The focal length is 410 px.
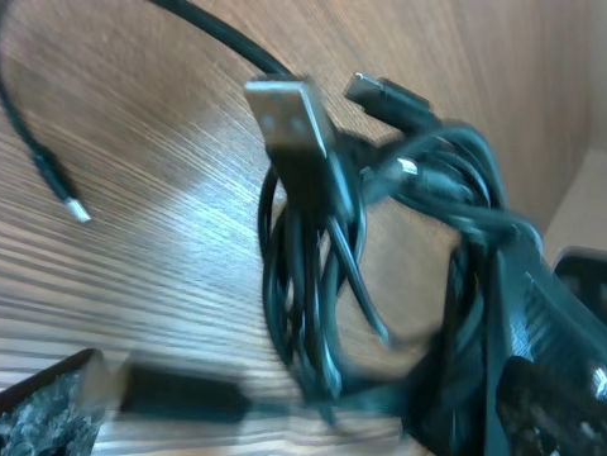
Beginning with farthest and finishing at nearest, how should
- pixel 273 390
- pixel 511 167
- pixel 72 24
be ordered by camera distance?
1. pixel 511 167
2. pixel 273 390
3. pixel 72 24

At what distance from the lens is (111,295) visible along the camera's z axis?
21.4 cm

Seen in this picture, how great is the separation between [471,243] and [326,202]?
2.40 inches

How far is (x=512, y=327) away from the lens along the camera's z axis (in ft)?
0.41

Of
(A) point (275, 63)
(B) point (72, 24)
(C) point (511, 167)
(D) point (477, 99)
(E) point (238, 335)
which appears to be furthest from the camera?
(C) point (511, 167)

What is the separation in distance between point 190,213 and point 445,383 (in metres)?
0.15

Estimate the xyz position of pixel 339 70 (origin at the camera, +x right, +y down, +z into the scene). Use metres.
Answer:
(0.024, -0.103, 0.268)

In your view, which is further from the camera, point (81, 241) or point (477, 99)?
point (477, 99)

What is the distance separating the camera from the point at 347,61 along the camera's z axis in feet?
0.88

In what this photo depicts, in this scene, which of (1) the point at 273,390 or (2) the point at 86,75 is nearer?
(2) the point at 86,75

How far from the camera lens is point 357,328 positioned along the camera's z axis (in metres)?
0.41

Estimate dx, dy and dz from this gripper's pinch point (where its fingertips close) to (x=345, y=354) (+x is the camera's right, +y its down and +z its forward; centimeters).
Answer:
(4.3, 9.4, 32.0)

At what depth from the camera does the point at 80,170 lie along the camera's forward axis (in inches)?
7.16

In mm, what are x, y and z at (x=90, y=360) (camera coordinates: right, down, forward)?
(-46, 29, 89)

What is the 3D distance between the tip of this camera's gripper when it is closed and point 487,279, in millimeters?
71

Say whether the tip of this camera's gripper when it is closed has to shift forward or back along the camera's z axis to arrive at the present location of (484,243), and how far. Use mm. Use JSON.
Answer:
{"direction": "forward", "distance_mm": 35}

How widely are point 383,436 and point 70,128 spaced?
58.0 cm

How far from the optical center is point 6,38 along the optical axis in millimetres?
149

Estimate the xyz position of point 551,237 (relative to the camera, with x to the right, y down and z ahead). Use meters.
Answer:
(0.498, 0.019, 0.810)

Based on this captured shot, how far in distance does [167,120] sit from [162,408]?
185 mm

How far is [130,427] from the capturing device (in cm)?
25.5

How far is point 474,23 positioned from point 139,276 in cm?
34.6

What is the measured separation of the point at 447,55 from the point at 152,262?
29.1cm

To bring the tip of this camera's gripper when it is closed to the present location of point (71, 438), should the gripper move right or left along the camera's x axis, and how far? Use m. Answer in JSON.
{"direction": "left", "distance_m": 0.047}

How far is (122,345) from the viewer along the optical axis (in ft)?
0.75

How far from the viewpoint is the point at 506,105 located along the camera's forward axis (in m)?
0.47

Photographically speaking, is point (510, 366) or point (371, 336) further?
point (371, 336)
